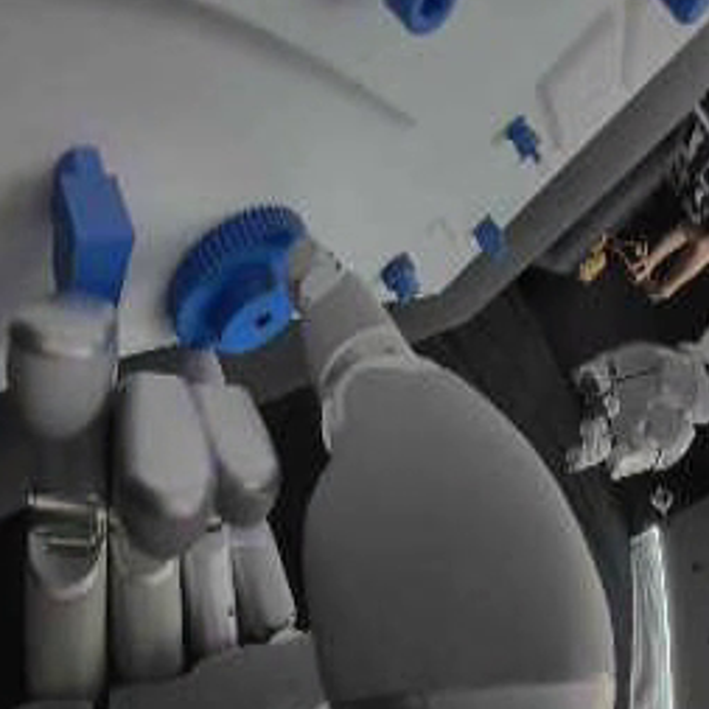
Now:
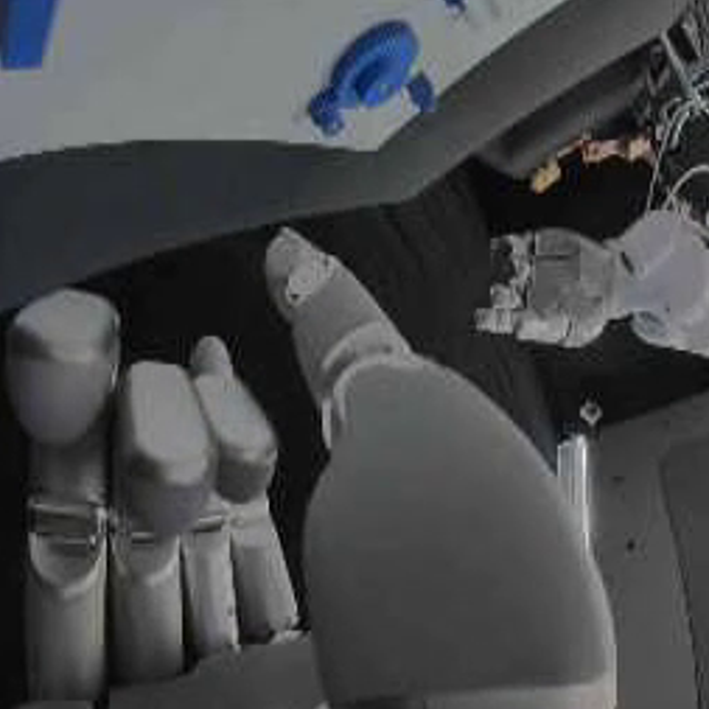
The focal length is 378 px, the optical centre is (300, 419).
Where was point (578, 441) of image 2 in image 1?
[652, 532]
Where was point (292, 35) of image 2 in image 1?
[369, 214]
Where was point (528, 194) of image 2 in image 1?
[577, 287]
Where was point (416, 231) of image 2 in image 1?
[473, 345]
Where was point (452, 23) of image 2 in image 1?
[520, 166]
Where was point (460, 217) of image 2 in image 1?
[514, 322]
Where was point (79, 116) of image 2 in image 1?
[151, 322]
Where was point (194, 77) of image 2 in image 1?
hidden
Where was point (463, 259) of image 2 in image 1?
[521, 365]
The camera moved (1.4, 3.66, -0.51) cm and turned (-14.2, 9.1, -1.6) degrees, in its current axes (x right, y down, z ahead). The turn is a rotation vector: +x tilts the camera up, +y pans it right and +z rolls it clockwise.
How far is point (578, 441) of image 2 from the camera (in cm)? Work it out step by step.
Match in image 1: (652, 532)
Lens distortion: too large to triangulate
Depth ≈ 247.9 cm
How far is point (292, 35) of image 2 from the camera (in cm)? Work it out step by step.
Match in image 1: (369, 214)
Lens distortion: too large to triangulate
Depth ≈ 14.8 cm
